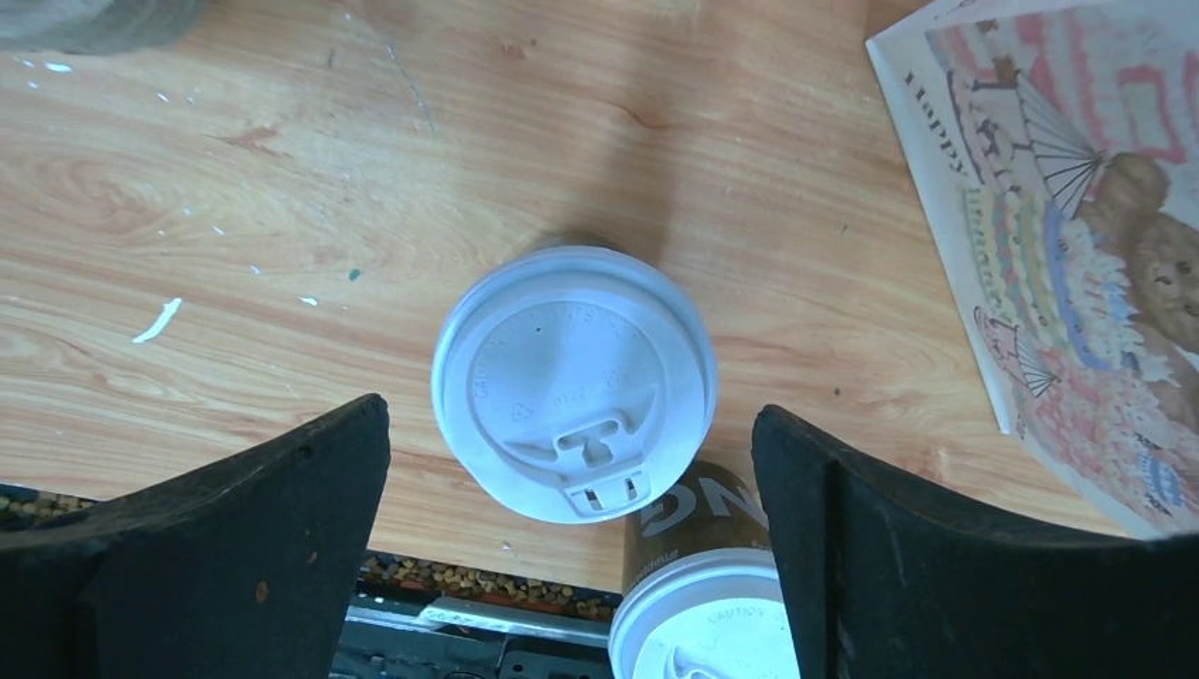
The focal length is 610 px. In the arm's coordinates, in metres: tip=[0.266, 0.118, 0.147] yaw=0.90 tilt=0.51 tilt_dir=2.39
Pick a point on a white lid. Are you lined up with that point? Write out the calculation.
White lid: at (571, 360)
Where the gripper would land: (569, 361)
Gap right in the picture ~ 0.001 m
Gap up in the picture ~ 0.001 m
Picture right, in the arm's axes = (cos(yaw), sin(yaw)) = (cos(0.90), sin(0.90)) = (0.622, 0.783)
Picture up, in the arm's axes = (-sin(yaw), cos(yaw)) = (-0.783, 0.622)
Move = gap right * picture right + gap up * picture up = 0.001 * (0.622, 0.783) + 0.001 * (-0.783, 0.622) = (0.000, 0.001) m
New position = tip + move = (0.266, 0.118) + (0.000, 0.001) = (0.266, 0.119) m
Length of the move = sqrt(0.000**2 + 0.001**2) = 0.001 m
Lined up (within 0.02 m)? 0.001 < 0.02, so yes
